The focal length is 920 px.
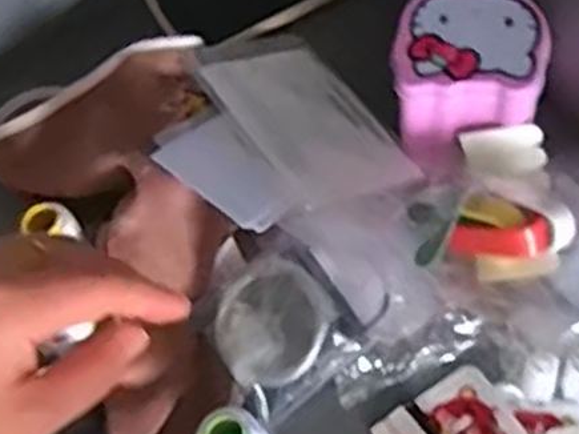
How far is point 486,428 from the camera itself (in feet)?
1.537

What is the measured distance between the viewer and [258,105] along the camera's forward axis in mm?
538

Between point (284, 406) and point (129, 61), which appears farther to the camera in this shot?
point (129, 61)

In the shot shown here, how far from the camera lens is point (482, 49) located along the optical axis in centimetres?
46.9

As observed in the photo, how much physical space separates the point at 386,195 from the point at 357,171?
0.021 m

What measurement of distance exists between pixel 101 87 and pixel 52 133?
0.040 m

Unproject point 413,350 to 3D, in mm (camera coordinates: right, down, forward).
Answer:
(66, 71, 487)

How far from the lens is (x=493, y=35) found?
0.472 meters

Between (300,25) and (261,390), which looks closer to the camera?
(261,390)

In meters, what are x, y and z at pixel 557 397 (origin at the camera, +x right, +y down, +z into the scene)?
(0.135, 0.092, 0.459)

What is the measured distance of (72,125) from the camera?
0.565 meters

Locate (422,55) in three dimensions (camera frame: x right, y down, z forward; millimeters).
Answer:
(69, -84, 472)

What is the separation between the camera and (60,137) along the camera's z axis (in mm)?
565

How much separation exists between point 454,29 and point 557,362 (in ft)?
0.589

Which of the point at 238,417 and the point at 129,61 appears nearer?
the point at 238,417

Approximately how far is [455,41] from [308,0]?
0.149 m

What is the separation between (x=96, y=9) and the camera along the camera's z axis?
24.30 inches

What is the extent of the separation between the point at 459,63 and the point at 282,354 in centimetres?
17.4

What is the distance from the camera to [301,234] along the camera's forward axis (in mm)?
509

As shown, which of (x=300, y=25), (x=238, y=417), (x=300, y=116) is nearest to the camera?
(x=238, y=417)

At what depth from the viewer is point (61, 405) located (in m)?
0.327

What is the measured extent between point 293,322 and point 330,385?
41mm

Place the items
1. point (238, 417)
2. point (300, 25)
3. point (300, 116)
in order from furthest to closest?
point (300, 25) > point (300, 116) > point (238, 417)
